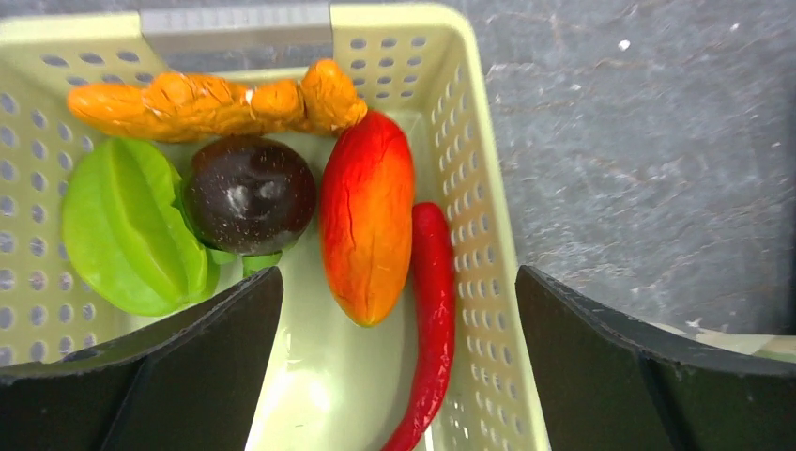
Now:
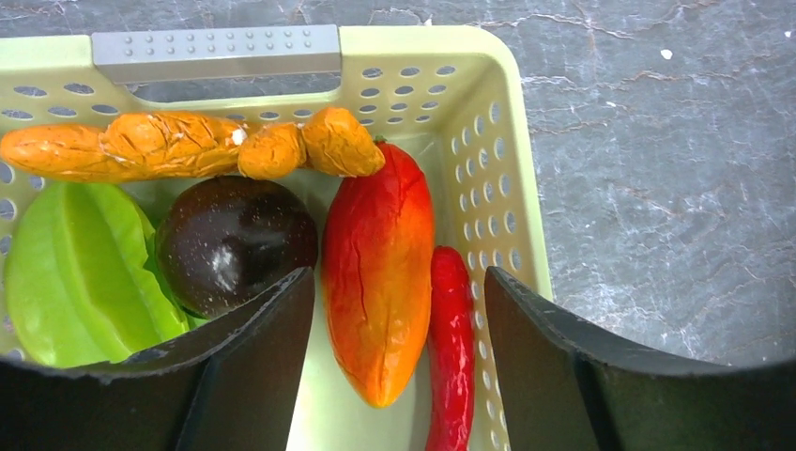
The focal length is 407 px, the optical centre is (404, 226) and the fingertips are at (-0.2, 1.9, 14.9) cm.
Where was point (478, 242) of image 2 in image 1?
[453, 193]
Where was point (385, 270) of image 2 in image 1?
[370, 206]
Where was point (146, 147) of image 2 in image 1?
[178, 99]
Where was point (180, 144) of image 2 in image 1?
[204, 99]
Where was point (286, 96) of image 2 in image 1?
[290, 67]
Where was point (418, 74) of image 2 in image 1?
[396, 45]
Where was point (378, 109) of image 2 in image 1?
[367, 82]
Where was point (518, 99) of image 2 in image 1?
[476, 62]
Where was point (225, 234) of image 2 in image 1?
[238, 169]
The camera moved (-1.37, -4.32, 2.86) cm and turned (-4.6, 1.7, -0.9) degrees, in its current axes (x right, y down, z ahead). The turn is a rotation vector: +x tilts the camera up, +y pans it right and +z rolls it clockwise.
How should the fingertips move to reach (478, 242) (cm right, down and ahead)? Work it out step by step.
Match in image 1: (453, 193)
Lens distortion: small
With the camera's turn undone = (453, 193) rotated by (4.6, -1.7, 0.9) degrees = (442, 161)
Parallax in y = 161 − 242 = -81 px
Pixels from centre = 161 − 226 = -65 px
Depth = (focal length × move down − pixels from centre × move ahead) ÷ parallax = (407 × (-4.32) − (-65) × 2.86) ÷ (-81) = (-1758.24 − (-185.9)) ÷ (-81) = -1572.34 ÷ (-81) = 19.4 cm
Right of the camera = (x − centre x) × depth ÷ focal length = (478 − 404) × 19.4 ÷ 407 = 3.5 cm
Down from the camera = (y − centre y) × depth ÷ focal length = (242 − 226) × 19.4 ÷ 407 = 0.8 cm
From the fingertips = (right, down, depth) − fingertips = (3.5, 0.8, 19.4) − (-0.2, 1.9, 14.9) = (3.7, -1.1, 4.5) cm
Would the fingertips close on that exact spot? no
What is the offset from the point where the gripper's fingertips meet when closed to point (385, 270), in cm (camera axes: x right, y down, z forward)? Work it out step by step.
Match in image 1: (370, 206)
Lens distortion: small
With the camera's turn undone = (370, 206) rotated by (4.6, -1.7, 0.9) degrees = (358, 172)
Parallax in y = 172 − 270 = -98 px
Pixels from centre = 172 − 226 = -54 px
Depth = (focal length × move down − pixels from centre × move ahead) ÷ parallax = (407 × (-4.32) − (-54) × 2.86) ÷ (-98) = (-1758.24 − (-154.44)) ÷ (-98) = -1603.8 ÷ (-98) = 16.4 cm
Right of the camera = (x − centre x) × depth ÷ focal length = (385 − 404) × 16.4 ÷ 407 = -0.8 cm
Down from the camera = (y − centre y) × depth ÷ focal length = (270 − 226) × 16.4 ÷ 407 = 1.8 cm
From the fingertips = (right, down, depth) − fingertips = (-0.8, 1.8, 16.4) − (-0.2, 1.9, 14.9) = (-0.6, -0.1, 1.5) cm
Would the fingertips close on that exact spot? maybe
